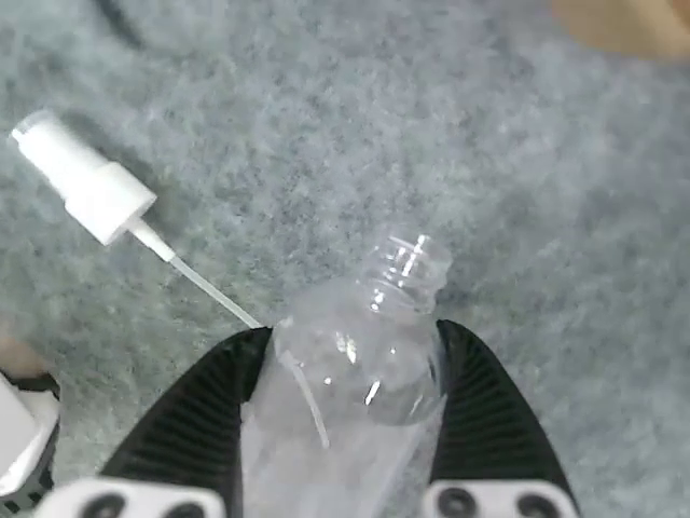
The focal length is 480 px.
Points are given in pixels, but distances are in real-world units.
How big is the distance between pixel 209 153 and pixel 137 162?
0.95 inches

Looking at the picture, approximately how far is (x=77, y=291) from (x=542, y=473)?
0.558ft

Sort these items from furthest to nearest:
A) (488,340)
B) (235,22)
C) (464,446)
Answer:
(488,340), (235,22), (464,446)

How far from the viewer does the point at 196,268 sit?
17.6cm

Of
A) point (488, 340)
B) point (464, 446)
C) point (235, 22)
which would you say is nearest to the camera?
point (464, 446)

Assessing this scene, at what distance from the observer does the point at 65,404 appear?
20.4 cm

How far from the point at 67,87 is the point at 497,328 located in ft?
0.55

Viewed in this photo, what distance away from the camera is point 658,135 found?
155 mm

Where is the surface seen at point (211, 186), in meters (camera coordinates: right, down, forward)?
(-0.048, -0.025, 0.163)

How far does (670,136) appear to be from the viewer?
0.509ft

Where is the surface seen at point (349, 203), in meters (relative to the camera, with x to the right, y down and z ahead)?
(-0.002, -0.019, 0.165)

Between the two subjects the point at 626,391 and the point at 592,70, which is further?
the point at 626,391

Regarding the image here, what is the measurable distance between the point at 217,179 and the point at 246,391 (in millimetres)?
81

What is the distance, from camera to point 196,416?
9.4 cm

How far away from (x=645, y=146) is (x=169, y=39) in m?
0.15

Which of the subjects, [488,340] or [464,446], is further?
[488,340]

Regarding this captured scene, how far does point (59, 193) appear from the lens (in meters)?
0.17

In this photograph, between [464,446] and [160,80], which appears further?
[160,80]

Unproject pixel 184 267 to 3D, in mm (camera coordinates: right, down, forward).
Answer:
(-62, 3, 176)

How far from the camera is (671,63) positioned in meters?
0.15

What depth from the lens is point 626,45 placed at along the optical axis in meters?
0.11

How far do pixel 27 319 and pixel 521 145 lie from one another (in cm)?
19.2

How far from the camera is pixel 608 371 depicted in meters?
0.19
